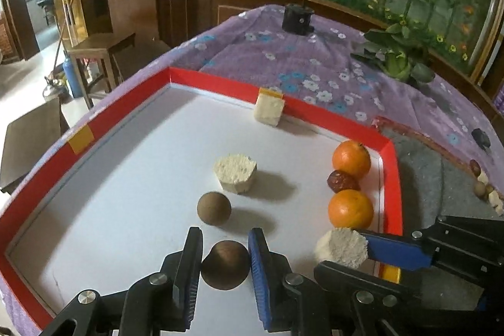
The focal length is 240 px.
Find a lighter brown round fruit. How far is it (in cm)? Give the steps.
Location: (213, 208)
Edges: (197, 205), (231, 211)
Size in the image = sqrt((231 - 197)^2 + (211 - 205)^2) = 35 px
True size ≈ 2.1 cm
Depth = focal length * true size / size in the image = 240 * 2.1 / 35 = 14.4 cm
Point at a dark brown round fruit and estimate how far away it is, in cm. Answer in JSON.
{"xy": [226, 265], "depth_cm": 10.5}
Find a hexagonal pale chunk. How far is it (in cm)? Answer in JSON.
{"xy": [235, 173], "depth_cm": 15.9}
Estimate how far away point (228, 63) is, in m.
0.31
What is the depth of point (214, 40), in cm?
34.2
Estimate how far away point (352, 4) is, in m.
0.86
